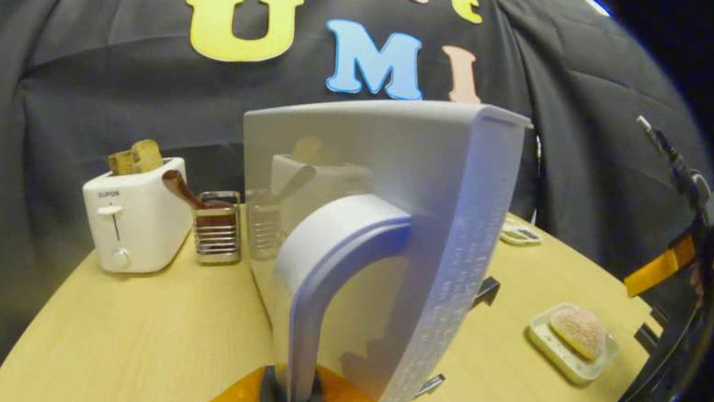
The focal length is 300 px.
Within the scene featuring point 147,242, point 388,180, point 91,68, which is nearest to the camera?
point 388,180

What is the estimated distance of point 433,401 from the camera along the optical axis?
0.697ft

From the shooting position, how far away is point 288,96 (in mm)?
806

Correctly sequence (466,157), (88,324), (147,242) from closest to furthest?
(466,157) < (88,324) < (147,242)

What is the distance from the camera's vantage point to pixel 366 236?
3.39 inches

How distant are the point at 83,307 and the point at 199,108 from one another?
638 mm

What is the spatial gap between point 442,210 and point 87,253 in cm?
93.7

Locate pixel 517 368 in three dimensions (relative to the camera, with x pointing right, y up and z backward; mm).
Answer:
(216, -210, -263)

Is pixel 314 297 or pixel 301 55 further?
pixel 301 55

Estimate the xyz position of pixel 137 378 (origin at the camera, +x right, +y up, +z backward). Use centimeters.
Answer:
(-20.0, -18.7, -16.5)

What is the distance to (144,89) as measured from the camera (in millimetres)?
574

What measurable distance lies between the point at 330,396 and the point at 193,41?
0.890 meters

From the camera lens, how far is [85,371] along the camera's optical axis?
5.59 inches

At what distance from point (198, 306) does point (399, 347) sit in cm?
31.4

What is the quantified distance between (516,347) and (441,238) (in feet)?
1.166

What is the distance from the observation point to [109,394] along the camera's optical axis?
13.2cm

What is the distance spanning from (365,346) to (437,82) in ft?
3.664

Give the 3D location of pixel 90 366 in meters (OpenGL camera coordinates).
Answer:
(-0.260, -0.182, -0.151)

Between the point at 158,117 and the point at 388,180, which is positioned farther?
the point at 158,117

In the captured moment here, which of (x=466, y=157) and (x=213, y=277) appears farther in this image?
(x=213, y=277)

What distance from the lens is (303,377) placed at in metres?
0.090

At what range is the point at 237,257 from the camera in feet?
1.416

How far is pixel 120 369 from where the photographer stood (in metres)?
0.167
